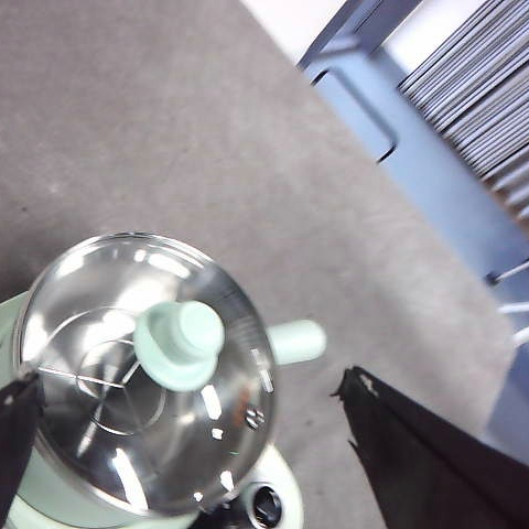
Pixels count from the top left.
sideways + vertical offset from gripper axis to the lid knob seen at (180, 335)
left by 0.3 inches, down by 1.9 inches
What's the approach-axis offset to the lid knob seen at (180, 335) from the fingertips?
4.4 inches
